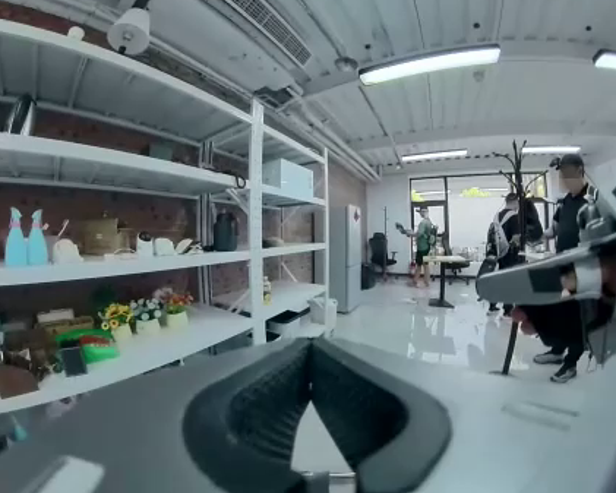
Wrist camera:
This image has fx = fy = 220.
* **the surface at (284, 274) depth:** 244.4 centimetres
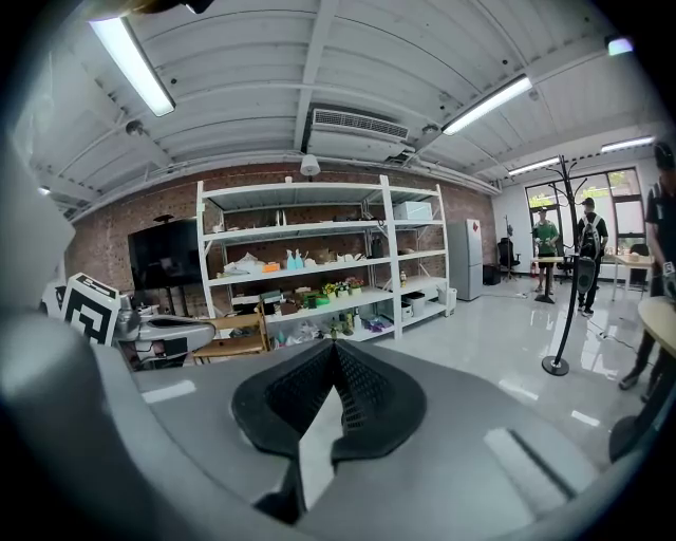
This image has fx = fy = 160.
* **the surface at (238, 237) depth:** 134.2 centimetres
